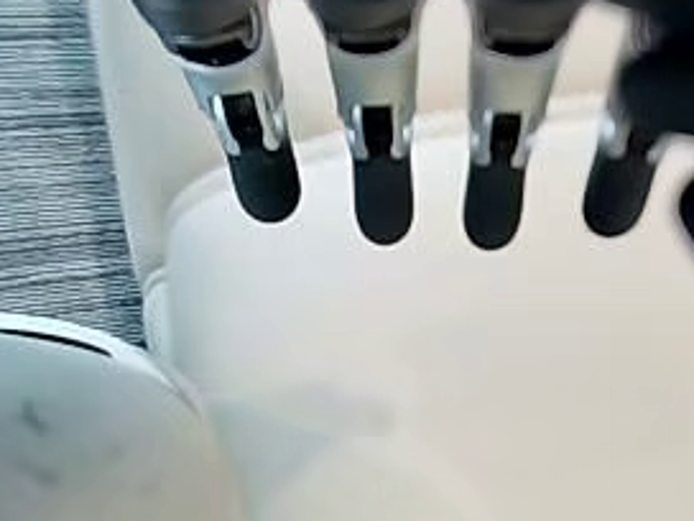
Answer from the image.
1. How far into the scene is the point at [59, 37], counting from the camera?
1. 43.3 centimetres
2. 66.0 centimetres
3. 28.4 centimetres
2. 66.0 centimetres
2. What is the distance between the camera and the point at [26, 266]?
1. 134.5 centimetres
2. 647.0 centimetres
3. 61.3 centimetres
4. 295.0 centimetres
3. 61.3 centimetres
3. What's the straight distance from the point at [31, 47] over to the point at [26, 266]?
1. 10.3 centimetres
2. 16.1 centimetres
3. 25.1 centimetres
2. 16.1 centimetres
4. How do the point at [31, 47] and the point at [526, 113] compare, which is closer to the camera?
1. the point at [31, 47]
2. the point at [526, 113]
2. the point at [526, 113]
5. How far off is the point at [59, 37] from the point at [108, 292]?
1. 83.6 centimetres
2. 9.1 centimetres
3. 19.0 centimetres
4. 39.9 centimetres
3. 19.0 centimetres
